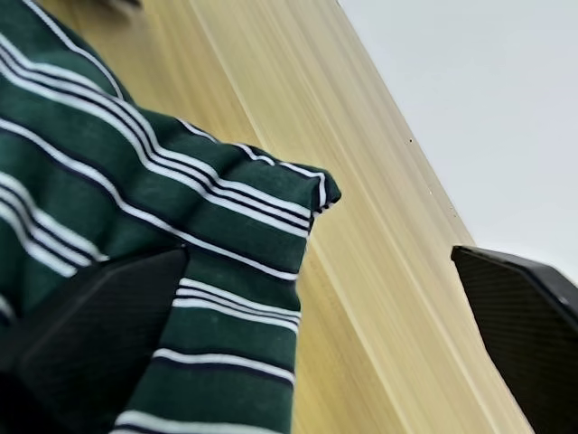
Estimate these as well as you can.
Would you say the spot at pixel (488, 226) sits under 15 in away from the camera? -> nope
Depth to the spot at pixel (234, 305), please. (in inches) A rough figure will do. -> Depth: 4 in.
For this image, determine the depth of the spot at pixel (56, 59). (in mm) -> About 90 mm from the camera.
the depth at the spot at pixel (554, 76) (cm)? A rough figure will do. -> Somewhere near 41 cm.
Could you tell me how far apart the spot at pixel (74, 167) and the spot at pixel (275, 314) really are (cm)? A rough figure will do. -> Looks like 8 cm.
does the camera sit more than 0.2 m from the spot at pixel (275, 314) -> nope
